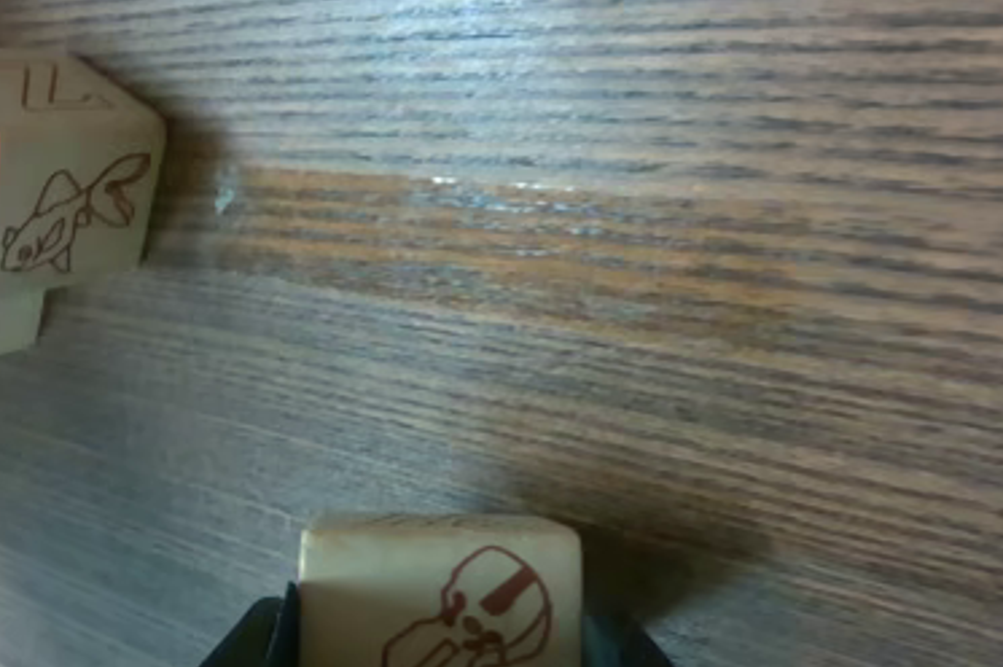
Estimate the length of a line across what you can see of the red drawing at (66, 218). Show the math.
Physical size ≈ 2.8 cm
Endpoints: (6, 267), (146, 154)
Size in the image = √((146 - 6)² + (267 - 154)²) = 180 px
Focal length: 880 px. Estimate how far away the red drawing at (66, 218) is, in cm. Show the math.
Distance = focal length · physical size / size in the image = 880 · 2.8 / 180 = 13.7 cm
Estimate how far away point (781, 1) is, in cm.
9.0
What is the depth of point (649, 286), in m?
0.105
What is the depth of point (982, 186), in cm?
8.4
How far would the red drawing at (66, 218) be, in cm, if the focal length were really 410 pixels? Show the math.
Distance = focal length · physical size / size in the image = 410 · 2.8 / 180 = 6.4 cm
